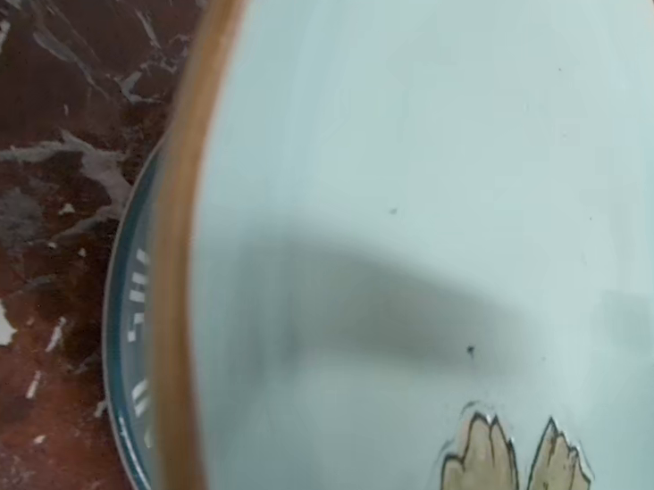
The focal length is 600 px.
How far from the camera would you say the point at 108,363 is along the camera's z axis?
20.9 cm

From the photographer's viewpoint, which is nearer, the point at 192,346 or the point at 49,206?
the point at 192,346

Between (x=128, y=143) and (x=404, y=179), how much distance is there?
175mm

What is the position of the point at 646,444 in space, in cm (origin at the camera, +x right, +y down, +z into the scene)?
(9.1, 5.5, 16.0)

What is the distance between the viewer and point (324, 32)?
72 mm

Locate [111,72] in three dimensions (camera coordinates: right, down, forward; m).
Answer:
(-0.071, -0.058, 0.242)

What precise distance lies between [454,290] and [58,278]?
0.520ft

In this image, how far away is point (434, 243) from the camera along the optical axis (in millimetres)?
100

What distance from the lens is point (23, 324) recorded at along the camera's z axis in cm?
21.9

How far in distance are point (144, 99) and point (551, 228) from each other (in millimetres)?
171

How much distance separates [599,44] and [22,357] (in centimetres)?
19.0

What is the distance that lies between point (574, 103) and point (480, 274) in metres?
0.059

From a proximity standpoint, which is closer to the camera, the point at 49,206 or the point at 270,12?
the point at 270,12

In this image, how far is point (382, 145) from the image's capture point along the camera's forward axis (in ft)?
0.282

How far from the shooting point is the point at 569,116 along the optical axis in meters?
0.140

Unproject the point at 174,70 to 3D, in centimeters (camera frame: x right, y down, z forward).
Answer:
(-5.5, -6.5, 26.2)

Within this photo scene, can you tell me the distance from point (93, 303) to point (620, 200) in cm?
17.5

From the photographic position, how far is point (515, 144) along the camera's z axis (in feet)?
0.401

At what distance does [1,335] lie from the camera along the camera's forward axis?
0.215 meters

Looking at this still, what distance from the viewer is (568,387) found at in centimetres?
13.8
